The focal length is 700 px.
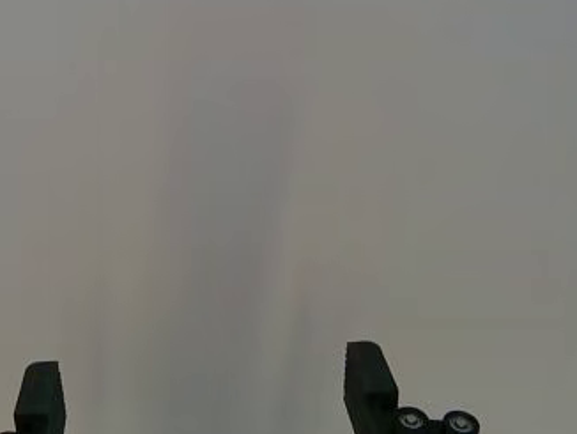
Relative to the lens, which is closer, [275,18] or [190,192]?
[275,18]

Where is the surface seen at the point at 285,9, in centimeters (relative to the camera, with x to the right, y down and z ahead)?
(-0.1, -6.3, 20.9)

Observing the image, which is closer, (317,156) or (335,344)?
(317,156)

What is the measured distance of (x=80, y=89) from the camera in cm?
21.9

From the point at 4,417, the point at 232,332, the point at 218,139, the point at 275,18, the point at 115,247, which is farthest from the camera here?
the point at 4,417

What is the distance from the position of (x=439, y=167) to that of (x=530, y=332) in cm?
8.6

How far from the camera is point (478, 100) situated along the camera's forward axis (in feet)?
0.753

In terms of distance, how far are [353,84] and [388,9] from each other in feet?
0.085

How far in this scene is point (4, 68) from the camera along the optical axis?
214 mm

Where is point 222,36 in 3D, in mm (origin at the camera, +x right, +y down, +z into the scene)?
(-20, -56, 212)

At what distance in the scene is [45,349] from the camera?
0.284 metres

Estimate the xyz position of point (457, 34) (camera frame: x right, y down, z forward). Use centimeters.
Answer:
(5.1, -5.6, 21.6)

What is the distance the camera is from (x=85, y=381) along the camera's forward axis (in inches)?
11.66

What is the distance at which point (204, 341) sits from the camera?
28.4cm

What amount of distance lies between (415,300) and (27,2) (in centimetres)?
17.6

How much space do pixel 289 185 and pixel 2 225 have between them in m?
0.107

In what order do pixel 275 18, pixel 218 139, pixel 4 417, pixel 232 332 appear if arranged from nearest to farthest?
pixel 275 18, pixel 218 139, pixel 232 332, pixel 4 417

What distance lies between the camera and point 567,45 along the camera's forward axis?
0.220m

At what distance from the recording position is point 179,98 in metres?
0.223

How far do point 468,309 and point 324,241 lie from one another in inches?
2.50

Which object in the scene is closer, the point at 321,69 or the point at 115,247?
the point at 321,69

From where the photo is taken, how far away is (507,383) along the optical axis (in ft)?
0.998

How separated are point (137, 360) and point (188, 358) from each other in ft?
0.070
